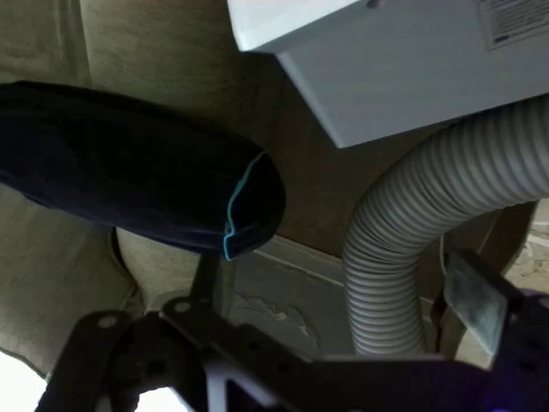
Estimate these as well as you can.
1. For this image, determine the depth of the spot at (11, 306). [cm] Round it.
~72 centimetres.
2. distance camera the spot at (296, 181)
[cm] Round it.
~140 centimetres.
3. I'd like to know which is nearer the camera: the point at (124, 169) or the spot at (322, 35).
The spot at (322, 35).
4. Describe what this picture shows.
A dark, rounded fabric item with a teal cord lies on a beige padded surface near a white box-shaped object and a grey ribbed hose, with dark gripper parts along the bottom.
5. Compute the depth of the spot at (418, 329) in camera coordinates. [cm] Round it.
~76 centimetres.
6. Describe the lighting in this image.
Dim, with a bright patch at the bottom left
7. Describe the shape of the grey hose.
It is a ribbed tube that curves downward.
